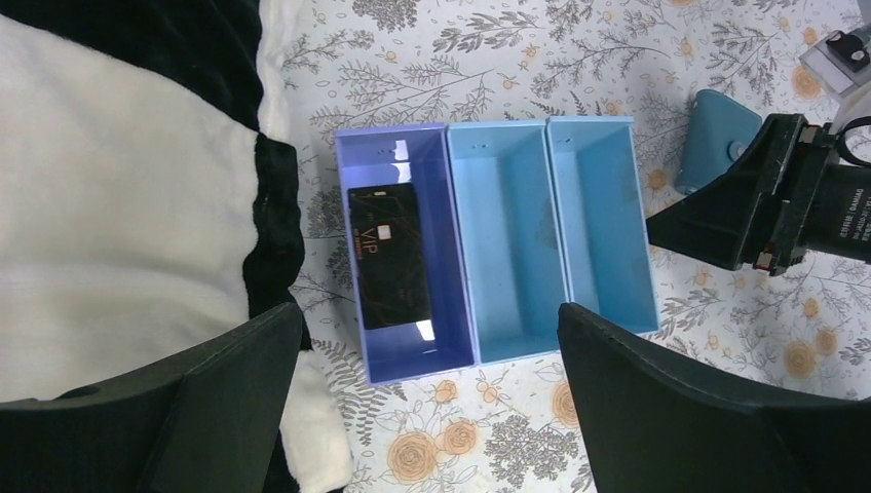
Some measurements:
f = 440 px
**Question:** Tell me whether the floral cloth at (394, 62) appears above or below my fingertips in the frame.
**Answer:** Above.

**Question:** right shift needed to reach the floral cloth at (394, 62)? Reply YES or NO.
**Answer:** NO.

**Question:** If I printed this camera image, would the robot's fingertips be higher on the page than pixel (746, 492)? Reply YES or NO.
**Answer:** YES.

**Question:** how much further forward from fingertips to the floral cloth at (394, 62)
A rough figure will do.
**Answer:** 0.29 meters.

